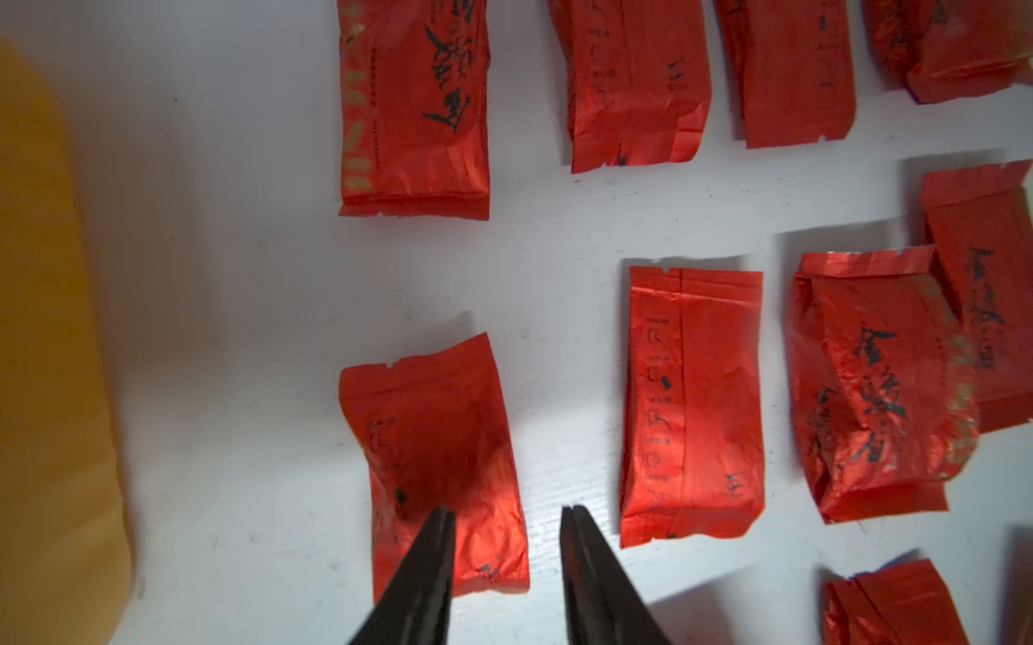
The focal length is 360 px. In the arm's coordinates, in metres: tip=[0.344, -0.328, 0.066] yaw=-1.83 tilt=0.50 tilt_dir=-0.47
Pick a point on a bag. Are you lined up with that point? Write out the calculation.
Bag: at (436, 447)
Spot straight below the gripper: (501, 472)
Offset right in the image ≈ -0.022 m
Offset up in the image ≈ 0.010 m
Image right, in the arm's axes = (cos(yaw), sin(yaw)) = (cos(-1.83), sin(-1.83)) = (-0.256, -0.967)
Image up, in the arm's axes = (-sin(yaw), cos(yaw)) = (0.967, -0.256)
Move = offset right × image right + offset up × image up = -0.022 × (-0.256, -0.967) + 0.010 × (0.967, -0.256) = (0.015, 0.019) m
Goal = tip + move = (0.344, -0.328) + (0.015, 0.019) = (0.359, -0.309) m
Distance to move = √(0.015² + 0.019²) = 0.024 m
Lined up (within 0.02 m)? 0.024 ≥ 0.02, so no
